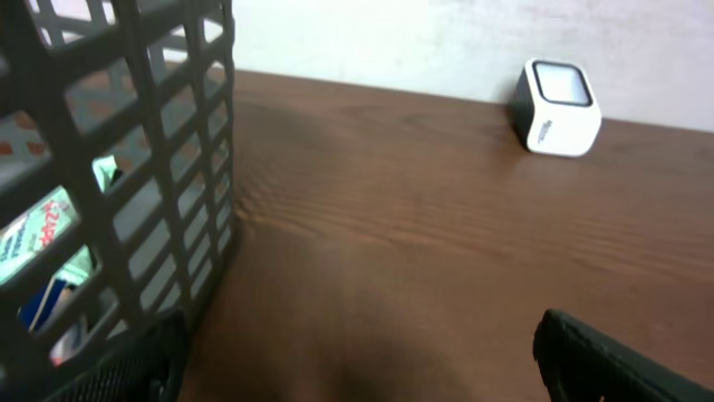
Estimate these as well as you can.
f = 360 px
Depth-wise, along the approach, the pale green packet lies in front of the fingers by 4.8 inches.
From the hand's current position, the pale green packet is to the left.
